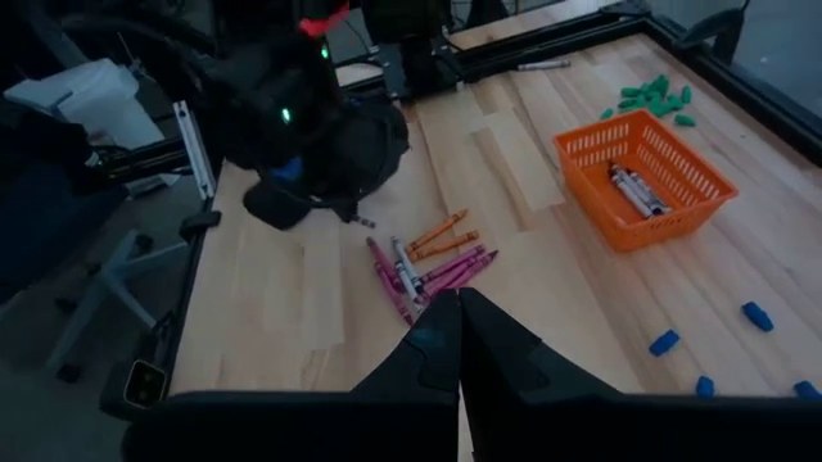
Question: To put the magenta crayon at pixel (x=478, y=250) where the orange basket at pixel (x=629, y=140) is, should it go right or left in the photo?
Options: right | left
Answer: right

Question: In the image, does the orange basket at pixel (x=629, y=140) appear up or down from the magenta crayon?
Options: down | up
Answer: up

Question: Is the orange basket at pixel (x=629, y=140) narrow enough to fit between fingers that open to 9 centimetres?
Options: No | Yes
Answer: No

